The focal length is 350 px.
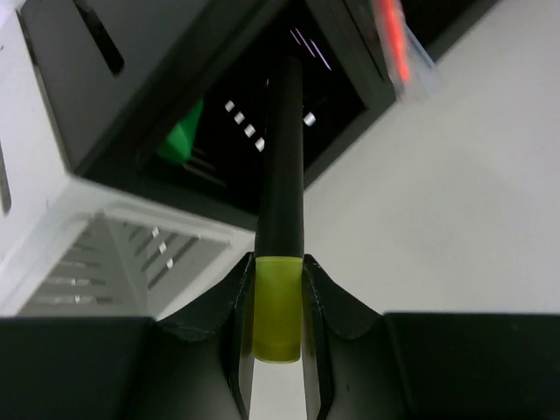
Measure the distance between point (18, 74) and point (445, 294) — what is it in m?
0.385

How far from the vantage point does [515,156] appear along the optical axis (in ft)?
1.146

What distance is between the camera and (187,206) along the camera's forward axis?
144mm

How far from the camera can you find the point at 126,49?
11.1cm

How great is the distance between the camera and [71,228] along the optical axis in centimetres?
11.9

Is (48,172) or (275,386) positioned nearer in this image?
(48,172)

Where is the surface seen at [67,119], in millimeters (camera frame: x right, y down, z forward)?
(-74, -32, 120)

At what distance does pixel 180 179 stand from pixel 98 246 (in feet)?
0.290

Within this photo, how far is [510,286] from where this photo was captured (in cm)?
33.2

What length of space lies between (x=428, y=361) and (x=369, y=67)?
0.433 ft

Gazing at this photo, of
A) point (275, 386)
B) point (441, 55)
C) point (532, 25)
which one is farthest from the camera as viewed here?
point (275, 386)

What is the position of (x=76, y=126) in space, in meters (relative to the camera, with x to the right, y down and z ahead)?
(-0.068, -0.028, 0.115)

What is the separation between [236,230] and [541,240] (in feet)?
1.005

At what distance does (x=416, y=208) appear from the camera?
1.288 ft

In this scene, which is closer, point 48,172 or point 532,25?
point 48,172

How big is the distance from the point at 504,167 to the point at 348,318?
0.356 metres

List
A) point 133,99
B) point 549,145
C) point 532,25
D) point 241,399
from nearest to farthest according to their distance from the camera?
1. point 241,399
2. point 133,99
3. point 549,145
4. point 532,25

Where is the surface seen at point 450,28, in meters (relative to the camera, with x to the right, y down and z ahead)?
(0.075, -0.080, 0.152)

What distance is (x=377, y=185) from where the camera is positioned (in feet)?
1.380

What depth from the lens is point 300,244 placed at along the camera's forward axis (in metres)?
0.121

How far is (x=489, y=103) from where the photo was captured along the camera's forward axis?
370mm

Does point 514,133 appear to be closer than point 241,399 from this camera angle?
No

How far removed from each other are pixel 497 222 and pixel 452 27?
0.259 m
